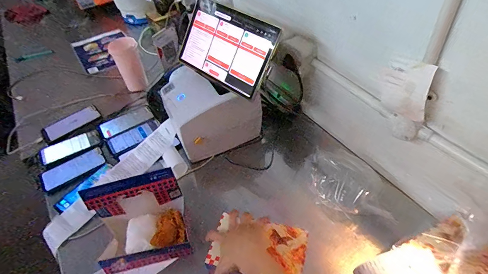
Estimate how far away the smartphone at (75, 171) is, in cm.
80.9
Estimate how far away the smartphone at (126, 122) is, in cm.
92.2
